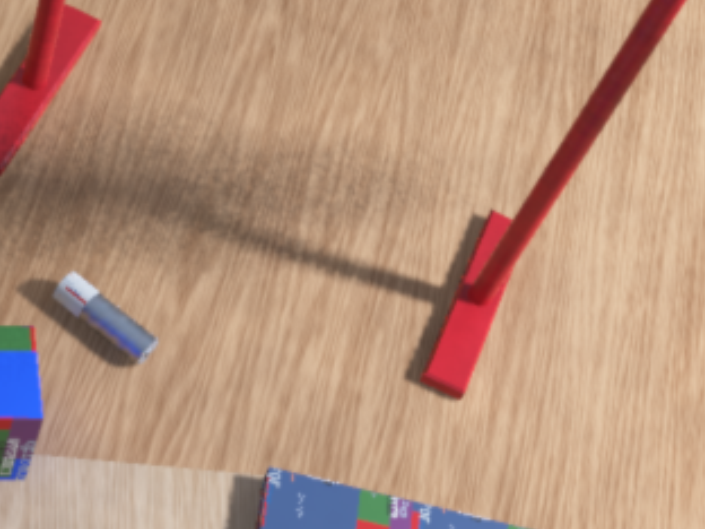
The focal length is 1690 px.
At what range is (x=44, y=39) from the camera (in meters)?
1.11

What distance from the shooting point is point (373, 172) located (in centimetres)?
121.4

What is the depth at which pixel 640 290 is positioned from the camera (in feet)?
4.02

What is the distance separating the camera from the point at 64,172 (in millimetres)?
1132

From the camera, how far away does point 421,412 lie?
1.10 meters
